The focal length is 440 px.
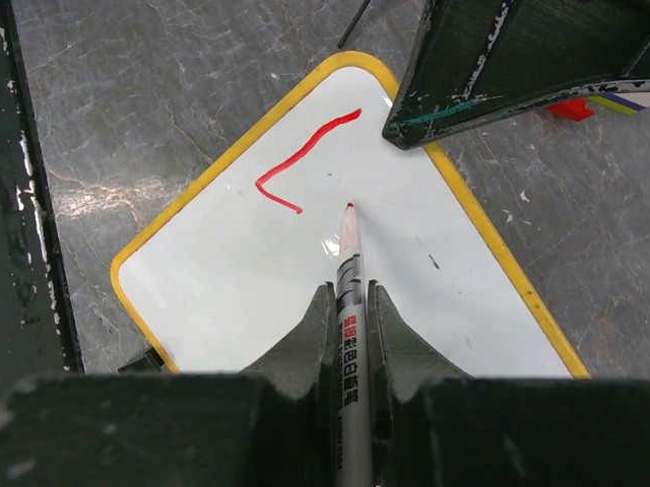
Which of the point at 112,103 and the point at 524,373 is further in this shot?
the point at 112,103

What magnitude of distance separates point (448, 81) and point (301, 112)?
0.220ft

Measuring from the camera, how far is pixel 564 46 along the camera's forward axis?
0.397 feet

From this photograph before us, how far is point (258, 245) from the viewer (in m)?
0.223

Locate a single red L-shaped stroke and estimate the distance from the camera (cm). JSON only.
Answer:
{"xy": [297, 157], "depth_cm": 19.8}

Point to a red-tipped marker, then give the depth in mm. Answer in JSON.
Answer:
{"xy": [348, 254], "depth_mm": 160}

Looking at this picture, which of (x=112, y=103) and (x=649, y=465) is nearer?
(x=649, y=465)

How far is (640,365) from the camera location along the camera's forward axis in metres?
0.370

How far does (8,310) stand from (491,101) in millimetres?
303

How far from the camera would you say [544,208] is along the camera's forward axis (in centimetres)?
36.7

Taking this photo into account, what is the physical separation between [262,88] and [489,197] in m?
0.201

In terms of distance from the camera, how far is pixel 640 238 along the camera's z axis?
1.260 ft

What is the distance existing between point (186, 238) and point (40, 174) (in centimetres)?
13.5

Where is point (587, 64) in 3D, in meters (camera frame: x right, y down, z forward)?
(0.075, -0.051, 0.119)

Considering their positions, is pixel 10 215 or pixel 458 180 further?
pixel 10 215

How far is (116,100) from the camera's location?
0.311 metres

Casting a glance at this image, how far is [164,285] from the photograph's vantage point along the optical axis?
259 millimetres

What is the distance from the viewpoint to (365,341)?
0.102 meters

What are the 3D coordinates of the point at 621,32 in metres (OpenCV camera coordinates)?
(0.079, -0.056, 0.110)
